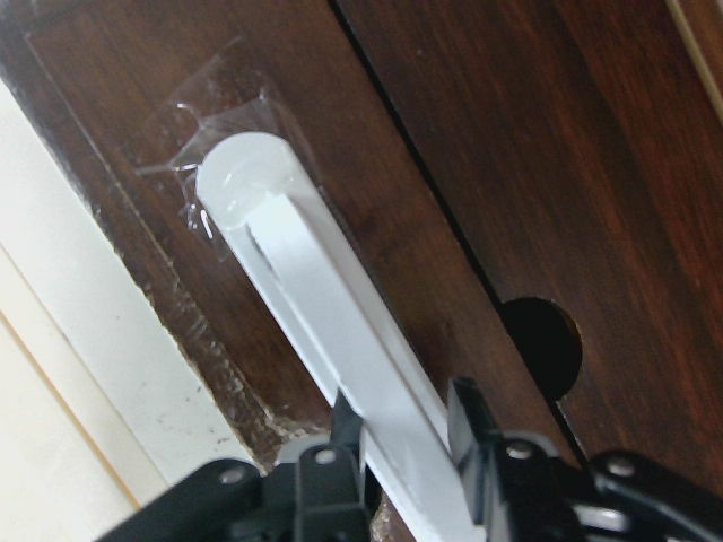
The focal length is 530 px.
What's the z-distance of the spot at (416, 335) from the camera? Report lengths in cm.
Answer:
The spot at (416, 335) sits about 17.0 cm away.
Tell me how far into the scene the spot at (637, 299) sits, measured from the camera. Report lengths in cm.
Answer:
The depth is 17.9 cm.
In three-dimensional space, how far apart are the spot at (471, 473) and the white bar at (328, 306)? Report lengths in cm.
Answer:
About 5.3 cm.
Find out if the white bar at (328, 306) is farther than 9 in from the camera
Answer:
No
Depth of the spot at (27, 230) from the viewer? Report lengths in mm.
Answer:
About 156 mm from the camera.
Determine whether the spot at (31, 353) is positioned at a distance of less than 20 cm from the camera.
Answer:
Yes
